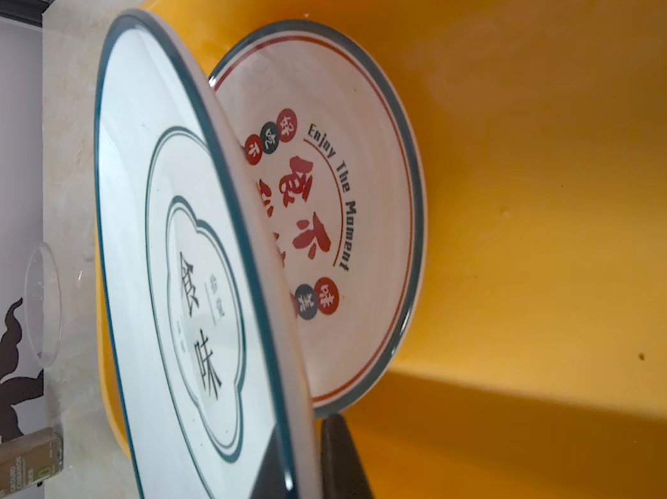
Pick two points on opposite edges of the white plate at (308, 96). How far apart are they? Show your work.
True size ≈ 16.3 cm
Opposite edges: (283, 22), (391, 358)
Size in the image = √((391 − 283)² + (358 − 22)²) = 353 px
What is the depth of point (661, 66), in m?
0.141
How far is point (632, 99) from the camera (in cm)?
14.6
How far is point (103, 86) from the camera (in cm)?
17.5
